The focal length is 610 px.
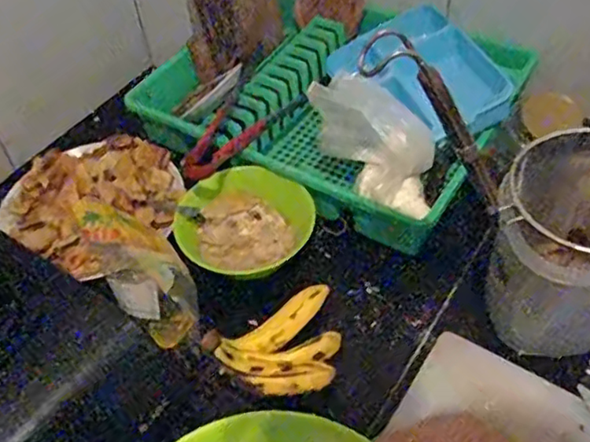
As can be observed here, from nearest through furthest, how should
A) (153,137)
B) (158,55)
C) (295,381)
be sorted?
(295,381) → (153,137) → (158,55)

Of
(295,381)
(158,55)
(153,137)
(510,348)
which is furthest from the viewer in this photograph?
(158,55)

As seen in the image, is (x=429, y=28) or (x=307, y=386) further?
(x=429, y=28)

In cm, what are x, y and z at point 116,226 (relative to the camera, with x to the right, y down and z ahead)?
(-16.0, 0.5, 55.0)

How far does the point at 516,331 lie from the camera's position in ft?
2.07

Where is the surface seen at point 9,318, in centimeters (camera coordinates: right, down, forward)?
(-26.3, 8.9, 56.3)

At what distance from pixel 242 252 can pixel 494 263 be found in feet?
0.89

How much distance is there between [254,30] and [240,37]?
0.099 ft

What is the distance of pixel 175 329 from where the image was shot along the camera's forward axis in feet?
1.97

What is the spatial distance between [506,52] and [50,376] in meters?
0.70

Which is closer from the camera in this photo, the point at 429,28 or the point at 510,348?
the point at 510,348

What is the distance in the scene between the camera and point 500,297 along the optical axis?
0.64m

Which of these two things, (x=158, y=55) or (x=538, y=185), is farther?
(x=158, y=55)

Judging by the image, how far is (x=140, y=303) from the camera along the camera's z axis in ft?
1.94

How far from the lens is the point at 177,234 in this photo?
26.38 inches

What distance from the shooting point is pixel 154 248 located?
55.7 centimetres

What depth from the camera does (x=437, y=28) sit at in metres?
0.81

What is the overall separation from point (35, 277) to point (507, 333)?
48.0cm

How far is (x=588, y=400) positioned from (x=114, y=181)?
56.1 cm

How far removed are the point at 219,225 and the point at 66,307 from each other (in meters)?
0.19

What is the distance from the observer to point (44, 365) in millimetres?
538

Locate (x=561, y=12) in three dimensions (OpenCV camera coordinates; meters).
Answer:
(0.370, -0.290, 0.850)

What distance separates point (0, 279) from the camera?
58.9 centimetres
